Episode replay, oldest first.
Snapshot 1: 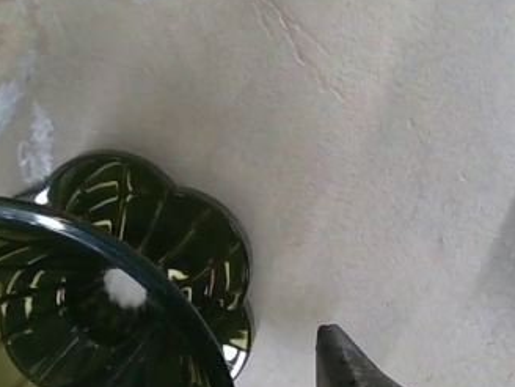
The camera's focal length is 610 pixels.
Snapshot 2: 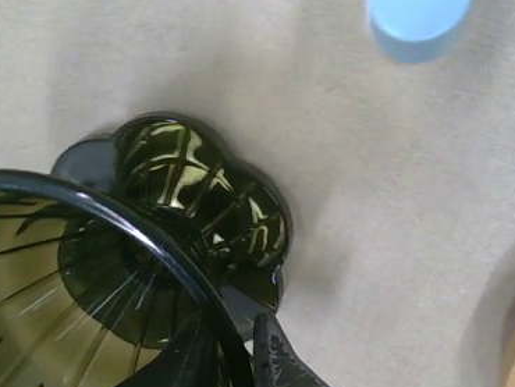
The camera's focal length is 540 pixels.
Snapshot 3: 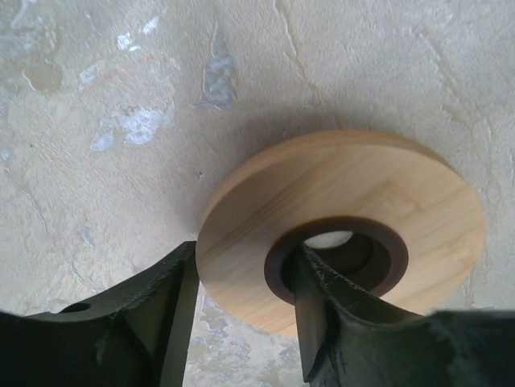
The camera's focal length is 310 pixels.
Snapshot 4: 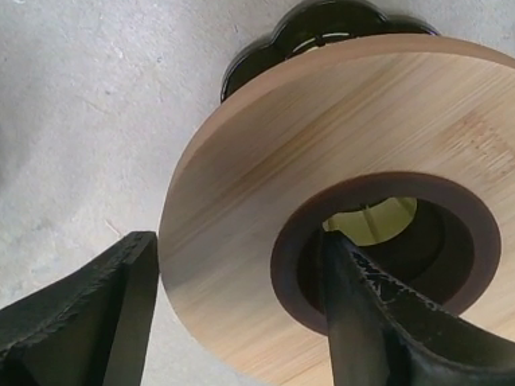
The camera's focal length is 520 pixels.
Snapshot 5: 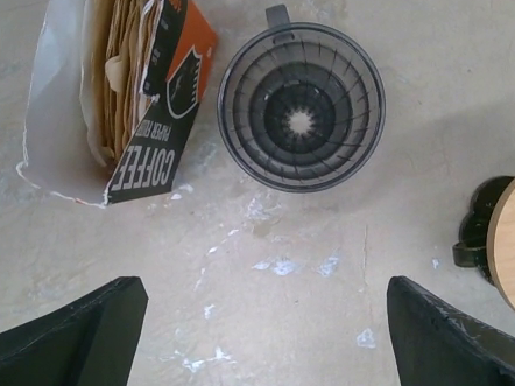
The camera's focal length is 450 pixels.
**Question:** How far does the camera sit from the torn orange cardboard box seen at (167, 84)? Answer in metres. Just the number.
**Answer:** 0.29

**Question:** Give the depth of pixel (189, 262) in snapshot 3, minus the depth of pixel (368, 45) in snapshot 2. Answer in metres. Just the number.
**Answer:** -0.05

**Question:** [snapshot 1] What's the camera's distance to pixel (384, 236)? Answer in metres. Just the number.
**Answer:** 0.20

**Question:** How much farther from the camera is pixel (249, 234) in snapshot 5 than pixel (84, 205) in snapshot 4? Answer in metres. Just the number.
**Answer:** 0.13

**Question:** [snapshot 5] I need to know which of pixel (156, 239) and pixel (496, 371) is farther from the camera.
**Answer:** pixel (156, 239)

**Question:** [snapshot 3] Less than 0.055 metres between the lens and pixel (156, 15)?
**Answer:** no

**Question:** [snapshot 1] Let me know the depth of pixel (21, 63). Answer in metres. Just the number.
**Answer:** 0.20

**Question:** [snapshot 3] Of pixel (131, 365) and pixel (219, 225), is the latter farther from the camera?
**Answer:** yes

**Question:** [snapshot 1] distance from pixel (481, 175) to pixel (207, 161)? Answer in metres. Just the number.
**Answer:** 0.09

